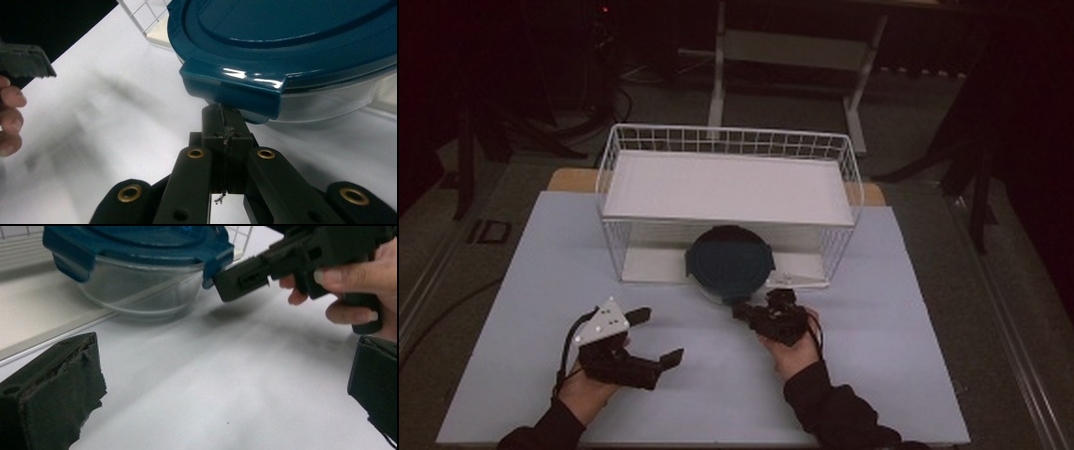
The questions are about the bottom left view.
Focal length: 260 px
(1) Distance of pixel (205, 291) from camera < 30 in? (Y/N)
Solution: Y.
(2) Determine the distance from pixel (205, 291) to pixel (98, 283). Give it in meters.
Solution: 0.134 m.
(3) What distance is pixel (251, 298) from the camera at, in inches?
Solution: 12.4 in.
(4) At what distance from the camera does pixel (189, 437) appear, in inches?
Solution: 6.7 in.
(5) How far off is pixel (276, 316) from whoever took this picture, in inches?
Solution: 11.7 in.
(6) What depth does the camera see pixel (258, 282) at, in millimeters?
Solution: 205 mm.
